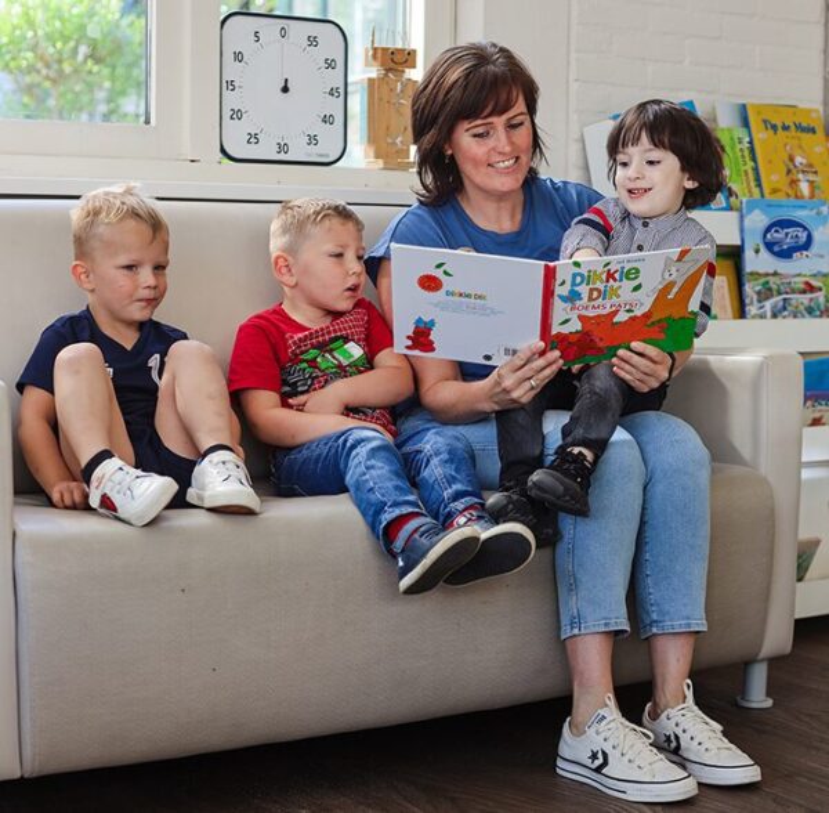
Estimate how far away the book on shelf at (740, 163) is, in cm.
329.7
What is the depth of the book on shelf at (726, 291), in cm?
331.8
